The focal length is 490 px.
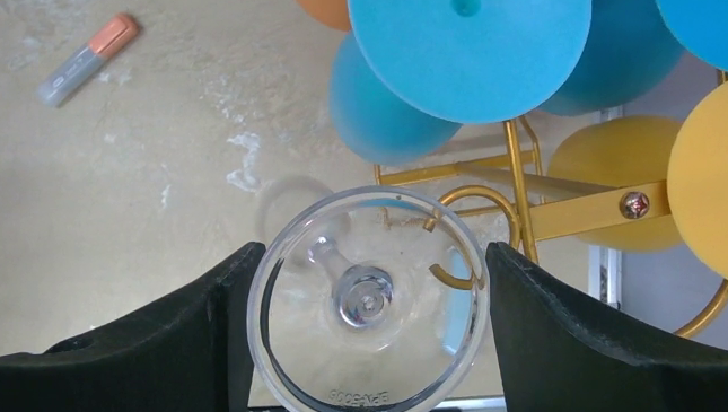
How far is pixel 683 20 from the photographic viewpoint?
147 mm

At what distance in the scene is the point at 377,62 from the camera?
0.14 m

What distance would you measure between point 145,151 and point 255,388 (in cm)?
27.4

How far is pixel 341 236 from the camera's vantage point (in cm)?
14.0

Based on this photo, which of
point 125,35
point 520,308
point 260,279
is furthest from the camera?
point 125,35

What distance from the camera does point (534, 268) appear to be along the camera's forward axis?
0.378 ft

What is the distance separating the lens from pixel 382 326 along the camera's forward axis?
144 mm

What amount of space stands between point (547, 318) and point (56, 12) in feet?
1.82

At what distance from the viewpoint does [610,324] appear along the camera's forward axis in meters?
0.08

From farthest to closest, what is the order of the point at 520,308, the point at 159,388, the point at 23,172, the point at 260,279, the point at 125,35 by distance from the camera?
the point at 23,172, the point at 125,35, the point at 260,279, the point at 520,308, the point at 159,388

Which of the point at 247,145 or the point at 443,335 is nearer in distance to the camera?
the point at 443,335

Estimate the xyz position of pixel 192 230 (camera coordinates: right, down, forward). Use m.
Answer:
(-0.176, 0.025, 0.509)

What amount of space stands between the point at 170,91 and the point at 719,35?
0.46 metres

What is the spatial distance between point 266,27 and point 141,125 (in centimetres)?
15.9

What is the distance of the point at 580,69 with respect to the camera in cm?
24.9

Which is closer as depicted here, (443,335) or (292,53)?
(443,335)

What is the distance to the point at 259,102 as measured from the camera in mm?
490

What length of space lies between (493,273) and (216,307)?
7.3 centimetres

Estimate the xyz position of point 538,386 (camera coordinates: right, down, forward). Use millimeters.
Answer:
(35, 36, 96)

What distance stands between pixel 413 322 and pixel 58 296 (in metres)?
0.51

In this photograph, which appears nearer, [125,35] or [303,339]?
[303,339]

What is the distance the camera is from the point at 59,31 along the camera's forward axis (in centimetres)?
48.4

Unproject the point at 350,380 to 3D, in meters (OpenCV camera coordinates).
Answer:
(-0.004, 0.049, 0.138)
